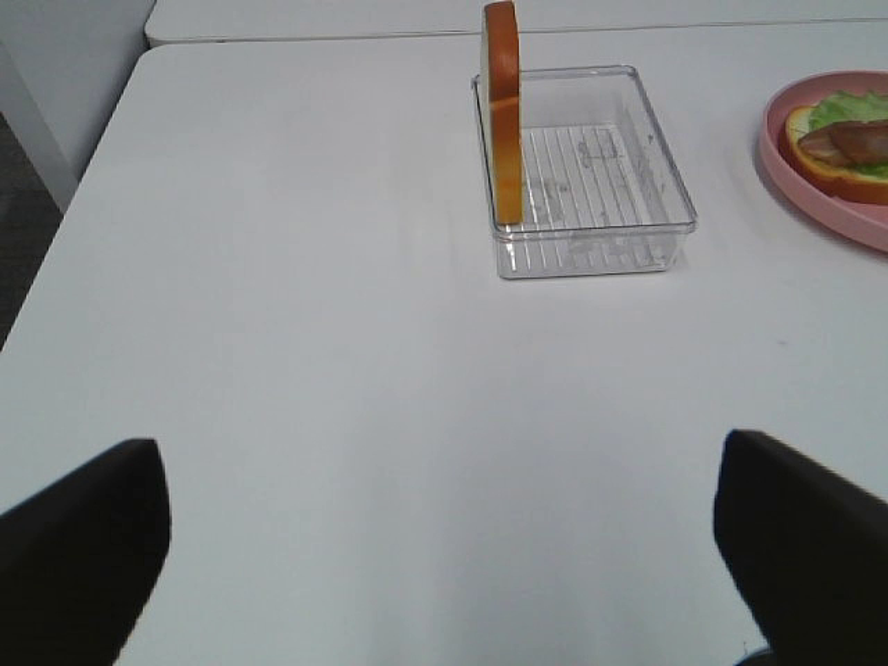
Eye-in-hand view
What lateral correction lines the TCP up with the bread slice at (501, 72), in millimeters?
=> 43 millimeters right.
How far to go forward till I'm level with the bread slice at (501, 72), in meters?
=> 0.356 meters.
